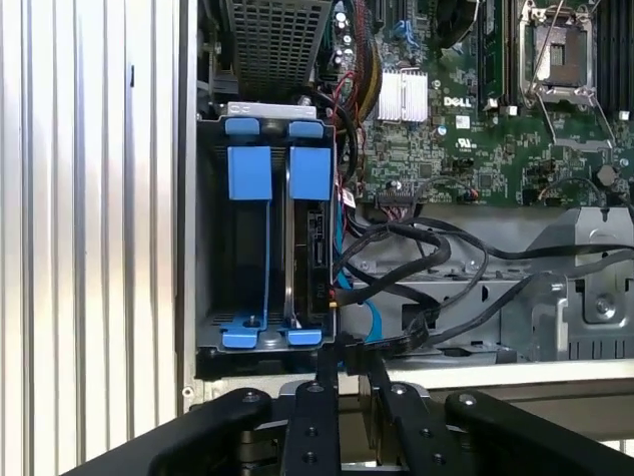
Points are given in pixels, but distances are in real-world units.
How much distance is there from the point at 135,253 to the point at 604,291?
36.7 centimetres

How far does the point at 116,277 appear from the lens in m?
0.331

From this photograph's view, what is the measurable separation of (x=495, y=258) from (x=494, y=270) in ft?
0.039

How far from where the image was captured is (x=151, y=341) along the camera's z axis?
33.4 cm

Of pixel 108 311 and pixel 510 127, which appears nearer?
pixel 108 311

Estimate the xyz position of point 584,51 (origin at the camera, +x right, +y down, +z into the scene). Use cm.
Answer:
(25.4, -17.7, 37.6)

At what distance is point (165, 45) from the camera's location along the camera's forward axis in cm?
34.2

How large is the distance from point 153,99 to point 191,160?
0.196 m

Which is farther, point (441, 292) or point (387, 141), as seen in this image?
point (387, 141)

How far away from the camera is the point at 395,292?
262 millimetres

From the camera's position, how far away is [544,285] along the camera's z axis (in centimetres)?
23.0

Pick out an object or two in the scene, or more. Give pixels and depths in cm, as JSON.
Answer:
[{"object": "disk", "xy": [315, 250], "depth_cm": 20.5}]

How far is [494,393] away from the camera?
0.658ft

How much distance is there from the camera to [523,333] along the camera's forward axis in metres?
0.249

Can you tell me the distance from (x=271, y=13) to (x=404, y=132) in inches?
6.96

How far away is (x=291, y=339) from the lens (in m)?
0.194

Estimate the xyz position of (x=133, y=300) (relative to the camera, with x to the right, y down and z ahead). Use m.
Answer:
(-0.155, 0.052, 0.332)

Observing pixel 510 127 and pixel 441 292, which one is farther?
pixel 510 127
